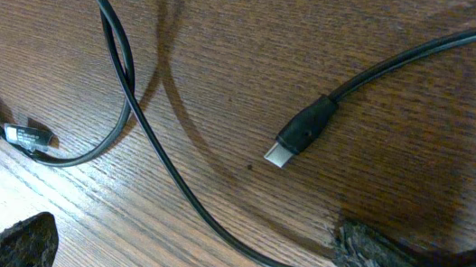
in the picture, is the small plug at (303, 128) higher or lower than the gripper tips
Higher
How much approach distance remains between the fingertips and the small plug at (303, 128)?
Approx. 14 mm
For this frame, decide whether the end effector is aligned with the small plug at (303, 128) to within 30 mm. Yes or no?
No
